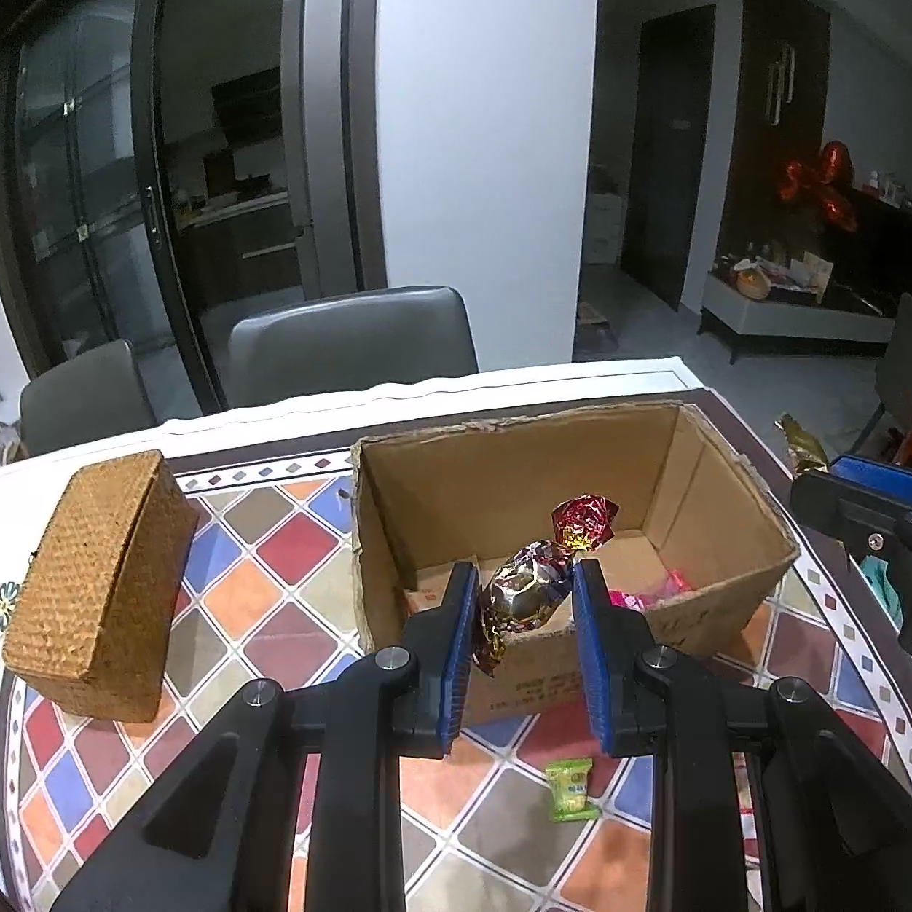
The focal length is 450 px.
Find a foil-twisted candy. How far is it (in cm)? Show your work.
Pixel: (527, 588)
Edges: (512, 556), (564, 600)
Span in pixels = √((564 − 512)² + (600 − 556)²) = 68 px
Actual span ≈ 1.8 cm
Depth = focal length × actual span / span in pixels = 450 × 1.8 / 68 = 11.9 cm
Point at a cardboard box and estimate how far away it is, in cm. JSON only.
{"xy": [478, 489], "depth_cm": 31.2}
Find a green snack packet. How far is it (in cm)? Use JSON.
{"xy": [567, 775], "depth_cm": 23.7}
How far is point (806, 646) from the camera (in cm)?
31.0
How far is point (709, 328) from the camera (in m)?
2.375
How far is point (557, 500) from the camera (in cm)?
34.1
